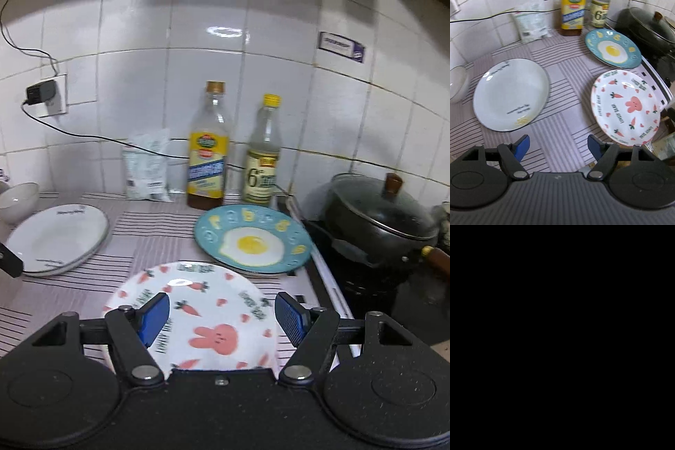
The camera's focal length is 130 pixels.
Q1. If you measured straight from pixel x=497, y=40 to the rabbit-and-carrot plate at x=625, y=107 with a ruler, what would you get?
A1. 44.3 centimetres

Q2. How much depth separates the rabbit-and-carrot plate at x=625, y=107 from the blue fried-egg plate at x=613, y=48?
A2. 6.4 centimetres

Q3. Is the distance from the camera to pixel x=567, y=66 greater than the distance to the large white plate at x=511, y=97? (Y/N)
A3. Y

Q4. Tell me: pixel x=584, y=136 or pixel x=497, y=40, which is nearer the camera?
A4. Pixel x=584, y=136

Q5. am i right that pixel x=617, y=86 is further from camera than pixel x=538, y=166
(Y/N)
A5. Y

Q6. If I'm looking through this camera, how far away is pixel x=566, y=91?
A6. 32.2 centimetres

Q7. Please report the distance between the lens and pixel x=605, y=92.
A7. 31.7 centimetres

